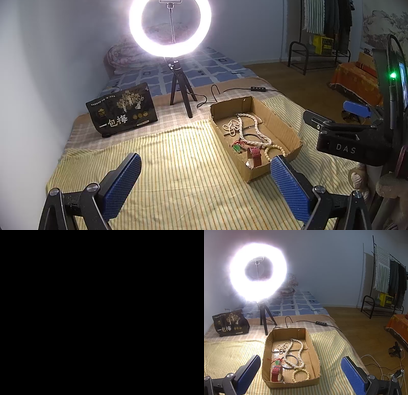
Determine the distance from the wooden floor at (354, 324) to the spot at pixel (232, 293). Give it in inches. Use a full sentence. Measured in 3D, the distance from the wooden floor at (354, 324) to the spot at pixel (232, 293) is 67 inches.
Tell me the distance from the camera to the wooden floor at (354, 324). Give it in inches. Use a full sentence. In camera coordinates, the wooden floor at (354, 324) has a depth of 52 inches.
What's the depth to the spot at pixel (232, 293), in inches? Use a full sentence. Relative to the camera, the spot at pixel (232, 293) sits at a depth of 35 inches.
